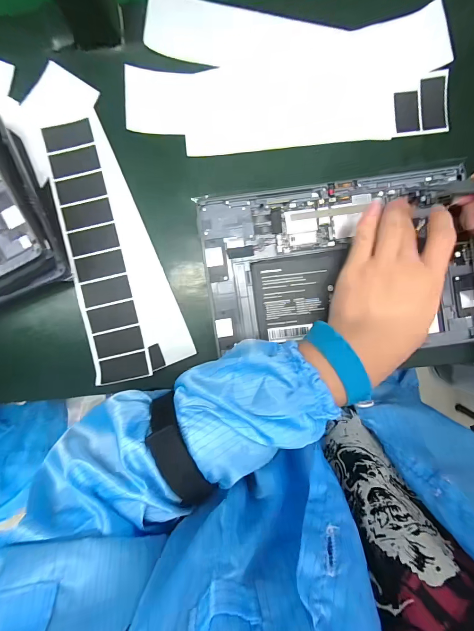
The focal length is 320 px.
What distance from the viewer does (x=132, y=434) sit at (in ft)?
0.709

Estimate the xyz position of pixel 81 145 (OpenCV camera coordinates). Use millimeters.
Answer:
(-157, -171, 320)

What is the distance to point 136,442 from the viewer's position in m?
0.211

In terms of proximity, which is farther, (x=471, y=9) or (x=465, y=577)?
(x=471, y=9)

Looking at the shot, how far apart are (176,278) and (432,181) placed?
26.6 centimetres

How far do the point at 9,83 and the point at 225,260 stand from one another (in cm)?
28.5

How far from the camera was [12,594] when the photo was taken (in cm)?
15.9

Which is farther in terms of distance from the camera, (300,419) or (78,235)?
(78,235)

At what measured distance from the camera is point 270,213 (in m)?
0.301

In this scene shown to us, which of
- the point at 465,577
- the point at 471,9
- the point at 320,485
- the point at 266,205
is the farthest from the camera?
the point at 471,9

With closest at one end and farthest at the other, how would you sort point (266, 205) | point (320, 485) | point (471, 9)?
point (320, 485) < point (266, 205) < point (471, 9)

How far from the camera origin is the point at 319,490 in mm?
201

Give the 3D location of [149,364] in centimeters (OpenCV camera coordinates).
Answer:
(-8.9, 5.0, 32.3)

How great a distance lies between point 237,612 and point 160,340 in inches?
8.90

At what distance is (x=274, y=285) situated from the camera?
11.87 inches

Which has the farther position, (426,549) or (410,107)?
(410,107)

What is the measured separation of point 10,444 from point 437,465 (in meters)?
0.448

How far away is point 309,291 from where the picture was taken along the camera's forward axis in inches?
11.93

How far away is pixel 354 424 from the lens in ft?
0.911

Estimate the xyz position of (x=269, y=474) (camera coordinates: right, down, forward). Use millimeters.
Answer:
(24, 120, 239)

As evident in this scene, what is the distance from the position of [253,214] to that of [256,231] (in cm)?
1.7

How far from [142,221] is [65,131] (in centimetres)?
11.9

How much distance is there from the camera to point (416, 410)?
309 mm
